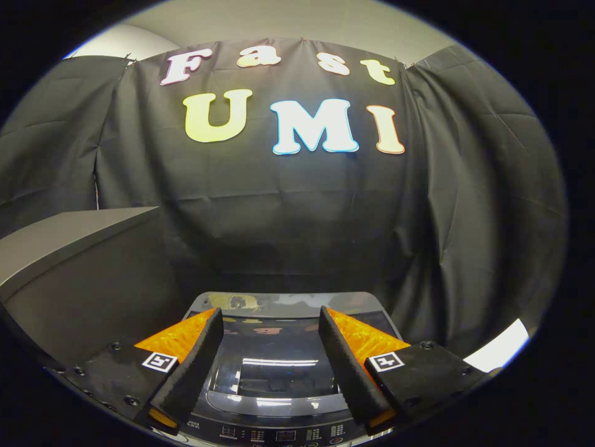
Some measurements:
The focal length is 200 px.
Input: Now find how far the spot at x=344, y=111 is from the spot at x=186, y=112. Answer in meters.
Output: 0.713
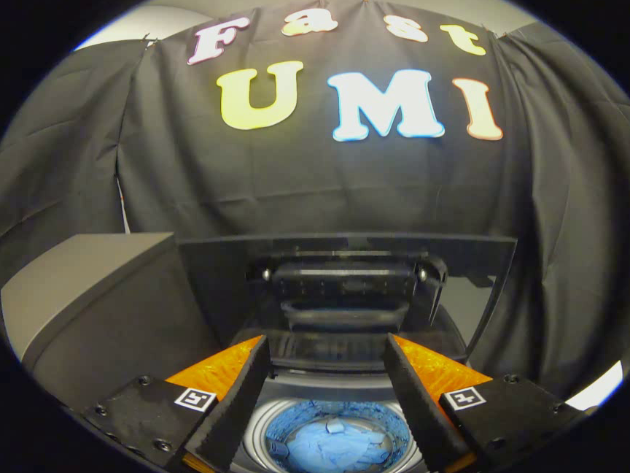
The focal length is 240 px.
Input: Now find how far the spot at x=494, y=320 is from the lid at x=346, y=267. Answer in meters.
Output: 1.016
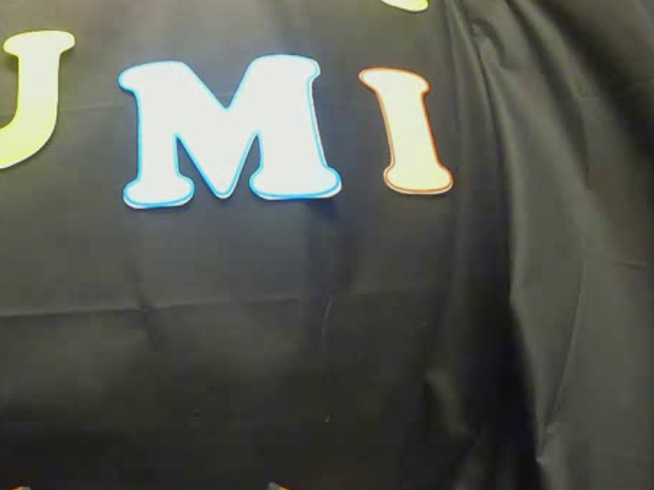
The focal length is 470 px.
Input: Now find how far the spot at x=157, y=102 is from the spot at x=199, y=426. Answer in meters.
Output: 0.634
